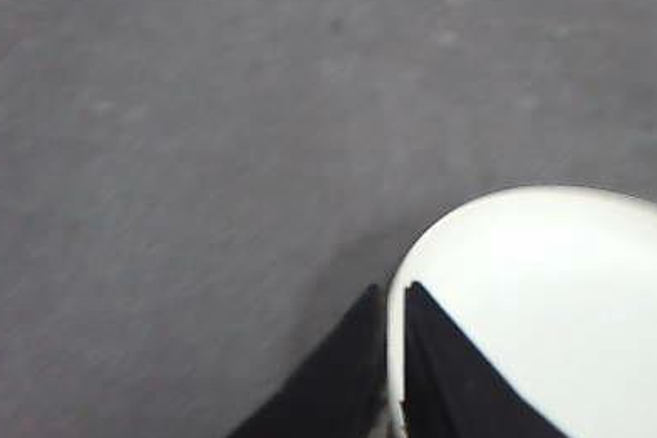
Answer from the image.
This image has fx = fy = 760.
Would the hand remain short of the white plate near <636, 376> following a 0.2 m forward move along its axis?
[A] No
[B] Yes
-> [A]
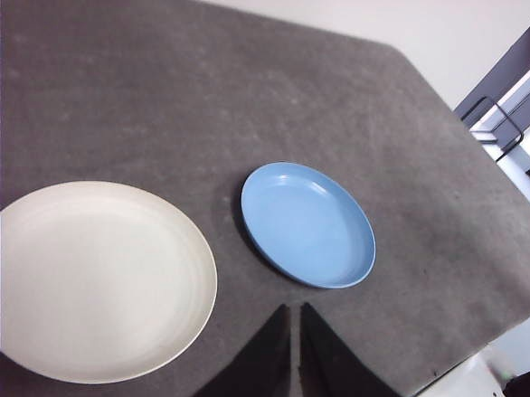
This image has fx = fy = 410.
Would the hand remain short of the blue plate near <307, 223> following a 0.2 m forward move along its axis?
[A] No
[B] Yes
-> [B]
